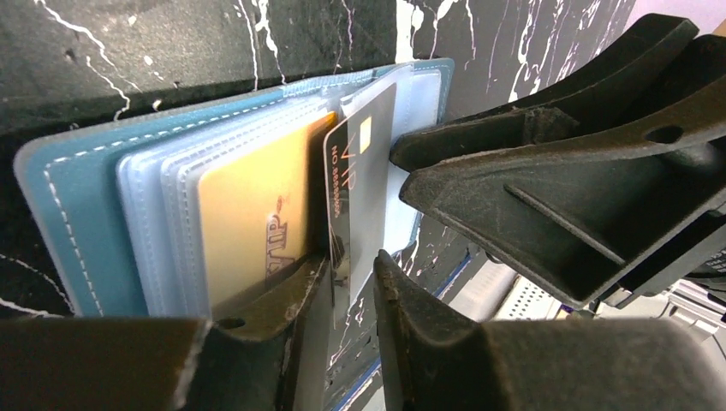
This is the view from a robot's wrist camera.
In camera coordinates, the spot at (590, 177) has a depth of 123 mm.
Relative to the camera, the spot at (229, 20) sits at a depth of 85 mm.
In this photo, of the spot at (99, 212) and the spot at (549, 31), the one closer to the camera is the spot at (99, 212).
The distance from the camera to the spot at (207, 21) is 81 mm.
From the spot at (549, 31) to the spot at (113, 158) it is 292 mm.
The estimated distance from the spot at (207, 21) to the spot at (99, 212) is 46 mm.
